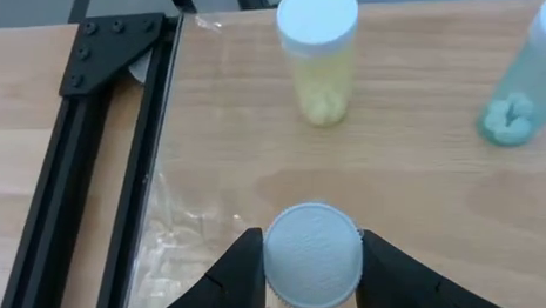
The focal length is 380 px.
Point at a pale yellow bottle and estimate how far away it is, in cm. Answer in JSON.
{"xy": [316, 12], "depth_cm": 12.4}
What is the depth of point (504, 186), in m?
0.156
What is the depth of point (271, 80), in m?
0.189
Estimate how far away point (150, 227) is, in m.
0.174
